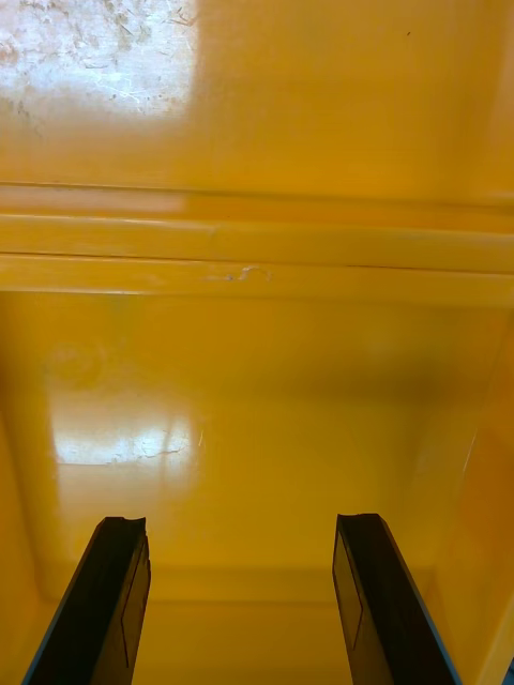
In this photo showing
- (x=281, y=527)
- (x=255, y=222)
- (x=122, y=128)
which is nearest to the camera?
(x=255, y=222)

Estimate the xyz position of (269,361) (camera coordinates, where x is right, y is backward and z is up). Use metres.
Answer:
(0.013, -0.247, -0.017)

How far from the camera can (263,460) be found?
274 mm

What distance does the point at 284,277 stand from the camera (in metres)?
0.16

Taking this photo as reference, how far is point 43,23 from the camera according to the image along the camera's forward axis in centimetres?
18.2

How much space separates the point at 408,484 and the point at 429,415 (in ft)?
0.18

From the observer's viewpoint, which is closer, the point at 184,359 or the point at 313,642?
the point at 184,359

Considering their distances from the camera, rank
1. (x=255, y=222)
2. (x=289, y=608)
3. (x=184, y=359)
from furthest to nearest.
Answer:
(x=289, y=608) > (x=184, y=359) > (x=255, y=222)

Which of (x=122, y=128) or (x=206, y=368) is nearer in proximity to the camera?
(x=122, y=128)

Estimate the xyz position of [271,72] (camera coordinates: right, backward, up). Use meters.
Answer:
(0.011, -0.191, 0.119)

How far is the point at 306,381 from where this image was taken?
253mm

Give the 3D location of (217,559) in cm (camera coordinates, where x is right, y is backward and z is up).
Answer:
(-2.1, -30.8, -16.7)

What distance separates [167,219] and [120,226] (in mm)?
17

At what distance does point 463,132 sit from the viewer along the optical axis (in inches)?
7.93

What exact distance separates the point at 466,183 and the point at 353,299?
0.338 ft

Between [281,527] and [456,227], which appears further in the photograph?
[281,527]

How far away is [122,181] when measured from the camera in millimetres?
208

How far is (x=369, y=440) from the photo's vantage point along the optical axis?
10.62 inches

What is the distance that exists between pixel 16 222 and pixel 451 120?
0.20m

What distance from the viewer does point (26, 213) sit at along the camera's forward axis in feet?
0.50

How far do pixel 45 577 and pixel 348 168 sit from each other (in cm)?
34.6

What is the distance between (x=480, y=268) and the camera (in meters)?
0.16

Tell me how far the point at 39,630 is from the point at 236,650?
145 mm
